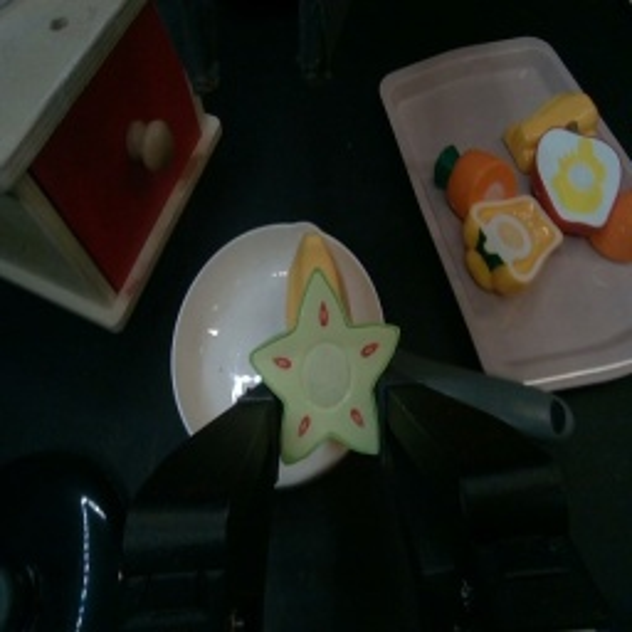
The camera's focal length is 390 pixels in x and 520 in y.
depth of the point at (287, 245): 24.9 cm
